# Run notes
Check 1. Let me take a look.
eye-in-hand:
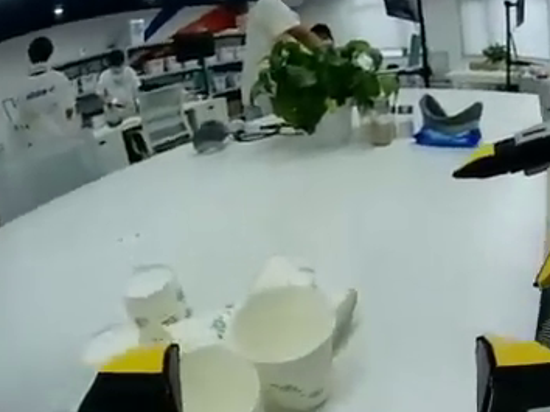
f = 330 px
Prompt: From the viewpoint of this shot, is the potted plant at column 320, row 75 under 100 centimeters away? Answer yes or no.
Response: yes

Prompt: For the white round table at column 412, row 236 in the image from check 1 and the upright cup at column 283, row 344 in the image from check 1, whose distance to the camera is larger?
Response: the white round table

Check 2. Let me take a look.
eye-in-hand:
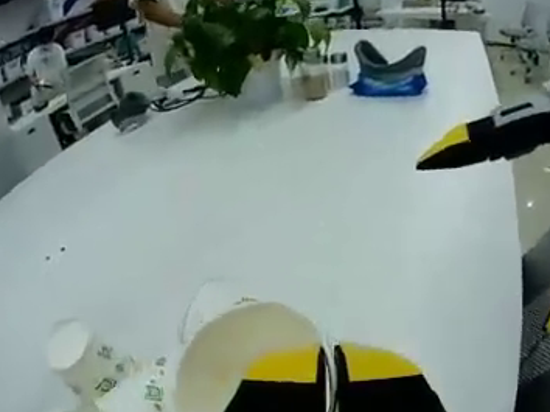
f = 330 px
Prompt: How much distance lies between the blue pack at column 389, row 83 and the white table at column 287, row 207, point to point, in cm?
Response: 43.9 centimeters

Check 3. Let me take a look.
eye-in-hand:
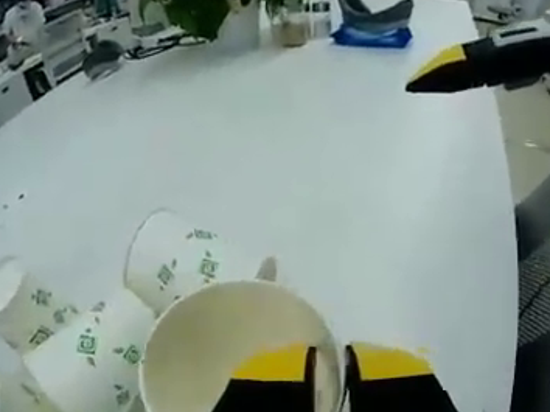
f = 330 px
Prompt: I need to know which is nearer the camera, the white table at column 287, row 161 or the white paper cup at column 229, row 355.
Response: the white paper cup

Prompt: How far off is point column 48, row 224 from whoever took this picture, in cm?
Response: 33.7 centimeters

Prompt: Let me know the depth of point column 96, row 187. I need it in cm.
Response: 37.5 centimeters

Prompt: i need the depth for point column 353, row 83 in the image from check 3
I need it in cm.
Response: 48.7 centimeters

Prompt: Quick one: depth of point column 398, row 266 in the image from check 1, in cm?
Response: 36.5 centimeters

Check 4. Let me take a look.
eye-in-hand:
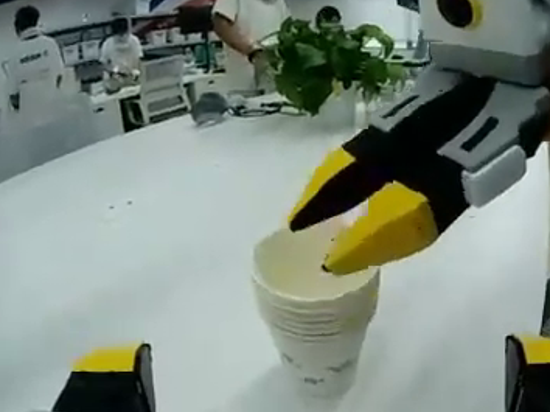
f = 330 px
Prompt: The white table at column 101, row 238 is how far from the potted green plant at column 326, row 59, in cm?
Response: 61.4 centimeters

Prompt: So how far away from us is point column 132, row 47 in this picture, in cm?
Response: 332.6 centimeters

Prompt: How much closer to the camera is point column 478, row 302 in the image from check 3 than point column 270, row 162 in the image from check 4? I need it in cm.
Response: 47.4 centimeters

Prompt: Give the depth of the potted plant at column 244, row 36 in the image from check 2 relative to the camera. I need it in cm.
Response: 64.3 centimeters

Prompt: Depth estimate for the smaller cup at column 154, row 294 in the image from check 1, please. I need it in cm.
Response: 26.6 centimeters

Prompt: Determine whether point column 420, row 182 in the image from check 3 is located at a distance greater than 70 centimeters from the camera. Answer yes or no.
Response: no

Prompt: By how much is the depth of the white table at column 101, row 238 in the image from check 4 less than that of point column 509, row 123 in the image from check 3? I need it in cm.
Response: 134.0 centimeters

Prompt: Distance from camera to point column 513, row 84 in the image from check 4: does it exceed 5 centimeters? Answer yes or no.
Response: yes

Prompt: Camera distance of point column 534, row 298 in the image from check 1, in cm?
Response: 25.0 centimeters

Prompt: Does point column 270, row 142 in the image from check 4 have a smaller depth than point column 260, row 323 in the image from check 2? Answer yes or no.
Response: no

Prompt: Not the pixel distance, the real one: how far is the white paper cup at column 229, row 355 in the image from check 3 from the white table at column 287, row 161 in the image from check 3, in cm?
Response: 24.8 centimeters

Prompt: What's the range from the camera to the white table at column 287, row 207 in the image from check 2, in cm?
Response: 42.6 centimeters

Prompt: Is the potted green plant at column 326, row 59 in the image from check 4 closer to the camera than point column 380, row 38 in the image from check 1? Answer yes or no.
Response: yes

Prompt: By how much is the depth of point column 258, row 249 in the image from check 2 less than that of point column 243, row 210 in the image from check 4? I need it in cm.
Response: 12.0 centimeters

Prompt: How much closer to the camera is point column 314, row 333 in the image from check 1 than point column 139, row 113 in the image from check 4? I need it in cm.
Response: 269.0 centimeters

